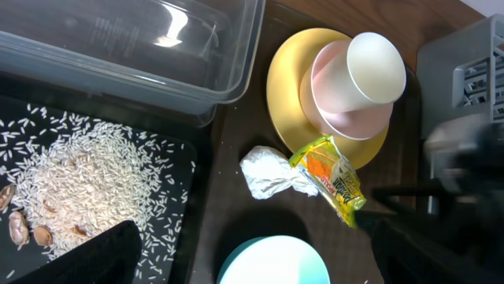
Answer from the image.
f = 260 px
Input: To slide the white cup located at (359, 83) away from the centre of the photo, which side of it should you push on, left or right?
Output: Left
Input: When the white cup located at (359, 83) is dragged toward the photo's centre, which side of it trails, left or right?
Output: Right
